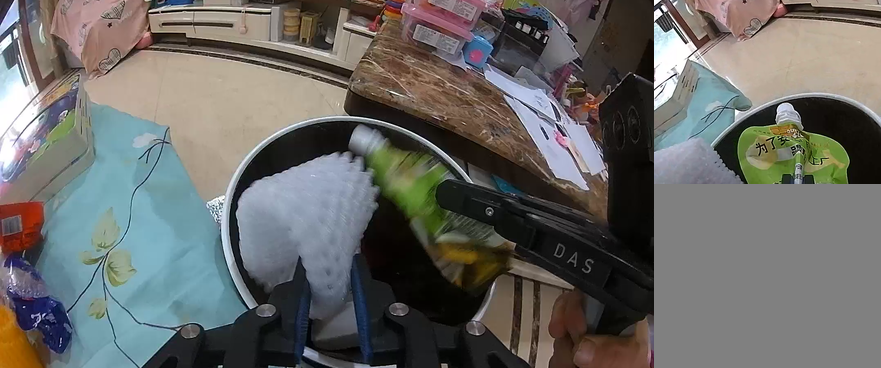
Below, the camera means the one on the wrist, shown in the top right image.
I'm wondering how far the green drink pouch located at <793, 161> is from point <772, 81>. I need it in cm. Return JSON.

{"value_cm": 108.7}

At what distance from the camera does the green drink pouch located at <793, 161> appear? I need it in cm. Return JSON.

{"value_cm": 11.9}

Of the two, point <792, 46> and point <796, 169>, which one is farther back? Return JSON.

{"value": "point <792, 46>"}

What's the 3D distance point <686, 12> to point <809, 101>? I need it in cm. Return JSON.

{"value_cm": 274.2}

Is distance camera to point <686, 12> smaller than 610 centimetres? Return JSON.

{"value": true}

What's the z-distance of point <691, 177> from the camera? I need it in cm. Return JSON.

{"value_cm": 14.2}

